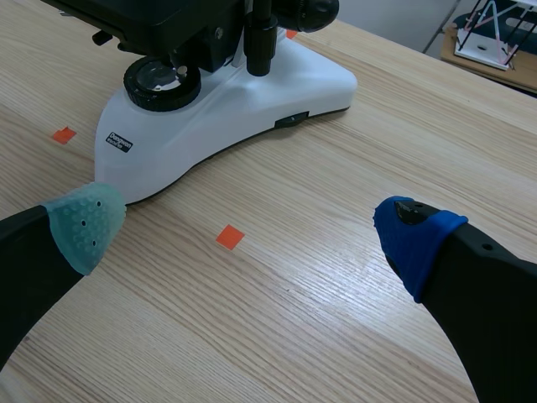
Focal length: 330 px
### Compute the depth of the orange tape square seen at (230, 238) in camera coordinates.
30.0 centimetres

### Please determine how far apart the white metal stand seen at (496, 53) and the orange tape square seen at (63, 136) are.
114.3 centimetres

